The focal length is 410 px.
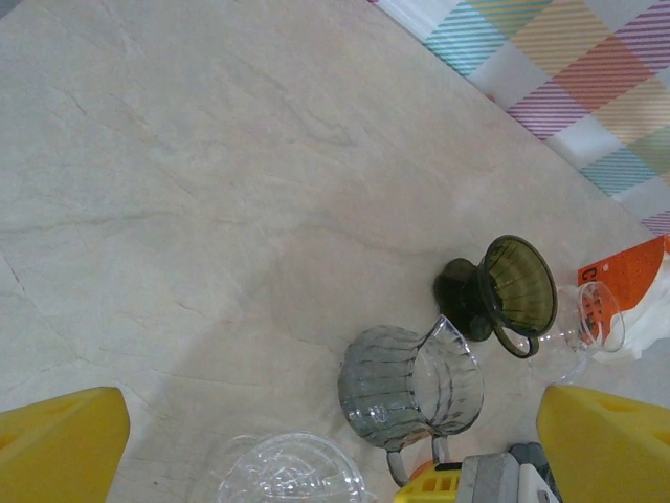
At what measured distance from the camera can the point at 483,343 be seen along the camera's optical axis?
1.569 ft

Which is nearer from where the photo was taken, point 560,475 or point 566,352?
point 560,475

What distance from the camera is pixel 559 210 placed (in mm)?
639

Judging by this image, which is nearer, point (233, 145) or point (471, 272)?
point (233, 145)

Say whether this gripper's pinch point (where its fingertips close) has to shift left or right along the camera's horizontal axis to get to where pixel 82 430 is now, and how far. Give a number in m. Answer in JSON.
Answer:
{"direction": "left", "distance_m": 0.048}

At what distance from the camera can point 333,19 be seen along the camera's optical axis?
20.61 inches

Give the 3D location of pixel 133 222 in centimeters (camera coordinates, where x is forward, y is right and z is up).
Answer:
(33.6, -16.0, 2.5)

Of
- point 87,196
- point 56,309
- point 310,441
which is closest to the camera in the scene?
point 56,309

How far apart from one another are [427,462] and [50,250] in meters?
0.376

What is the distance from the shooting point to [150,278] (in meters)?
0.329

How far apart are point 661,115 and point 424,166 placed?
37.3 centimetres

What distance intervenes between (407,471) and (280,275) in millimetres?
220

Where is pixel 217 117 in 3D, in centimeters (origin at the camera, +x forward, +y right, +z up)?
(40.1, -10.9, 13.2)

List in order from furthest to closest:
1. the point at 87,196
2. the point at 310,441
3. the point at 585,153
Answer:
the point at 585,153 → the point at 310,441 → the point at 87,196

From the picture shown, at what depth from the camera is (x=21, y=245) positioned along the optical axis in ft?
0.966

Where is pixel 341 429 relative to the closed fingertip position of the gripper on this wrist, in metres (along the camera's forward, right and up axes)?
(0.274, 0.011, -0.122)

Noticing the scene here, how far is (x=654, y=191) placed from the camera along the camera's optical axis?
694 mm

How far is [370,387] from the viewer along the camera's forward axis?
1.103 feet

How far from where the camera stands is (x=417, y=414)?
0.301 metres

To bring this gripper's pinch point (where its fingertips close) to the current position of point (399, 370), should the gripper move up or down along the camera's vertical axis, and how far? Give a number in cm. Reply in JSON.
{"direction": "down", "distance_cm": 5.5}

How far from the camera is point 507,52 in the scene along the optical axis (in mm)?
578

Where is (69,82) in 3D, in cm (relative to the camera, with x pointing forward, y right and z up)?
(34.4, -22.0, 14.5)

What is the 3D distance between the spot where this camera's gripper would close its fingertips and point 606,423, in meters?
0.053

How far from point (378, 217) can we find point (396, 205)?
33 millimetres

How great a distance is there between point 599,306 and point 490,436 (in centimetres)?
22.1

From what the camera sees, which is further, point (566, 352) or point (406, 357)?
point (566, 352)

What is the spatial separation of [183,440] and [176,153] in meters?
0.241
